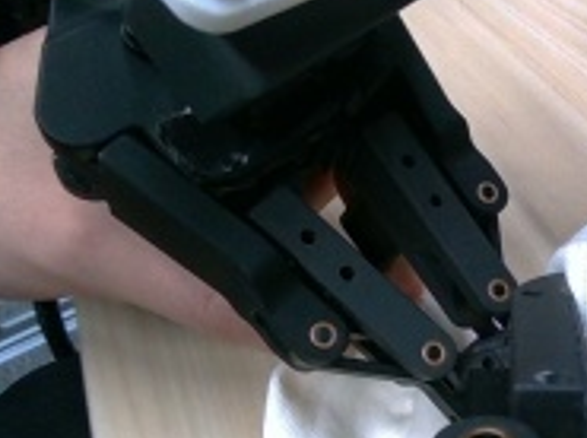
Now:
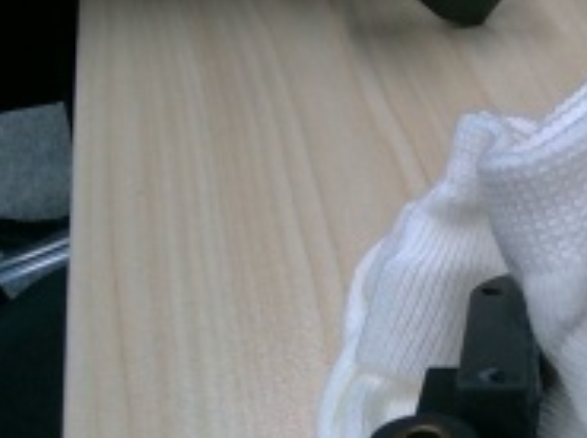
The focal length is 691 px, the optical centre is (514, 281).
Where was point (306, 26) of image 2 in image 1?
hidden
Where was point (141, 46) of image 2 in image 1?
hidden
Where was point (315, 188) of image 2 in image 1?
hidden
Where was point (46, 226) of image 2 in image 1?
out of view
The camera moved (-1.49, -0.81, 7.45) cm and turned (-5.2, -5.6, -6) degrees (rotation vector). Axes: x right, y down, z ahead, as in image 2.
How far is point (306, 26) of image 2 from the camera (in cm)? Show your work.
In image 1: hidden, so can't triangulate
Estimated depth ≈ 19.9 cm
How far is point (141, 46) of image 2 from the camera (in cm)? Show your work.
In image 1: hidden, so can't triangulate
Estimated depth ≈ 20.9 cm
